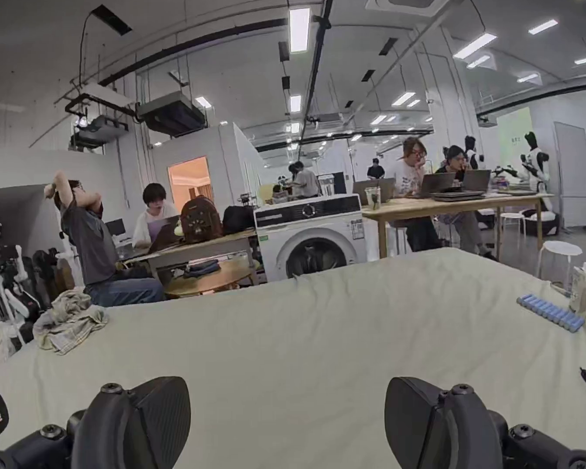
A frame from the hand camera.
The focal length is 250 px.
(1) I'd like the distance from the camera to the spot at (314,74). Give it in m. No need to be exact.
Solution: ~5.06 m.
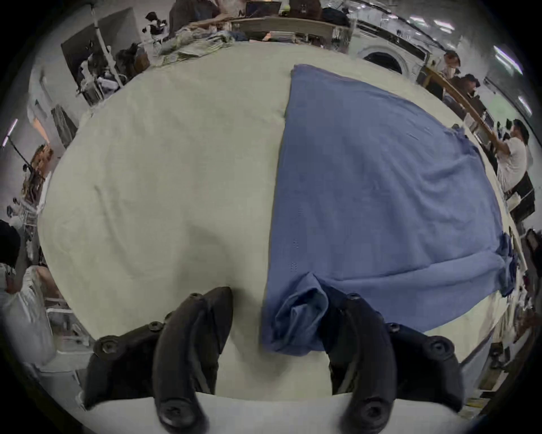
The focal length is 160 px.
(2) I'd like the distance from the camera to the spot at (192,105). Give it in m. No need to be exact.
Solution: ~0.17 m.
